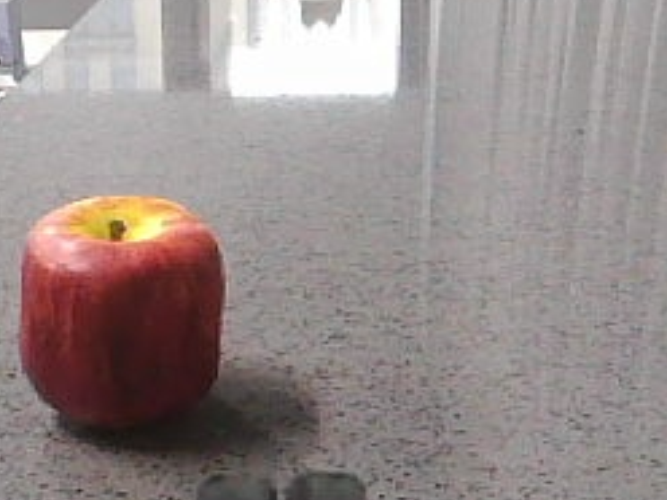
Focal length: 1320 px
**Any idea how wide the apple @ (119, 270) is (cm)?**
6.1 cm

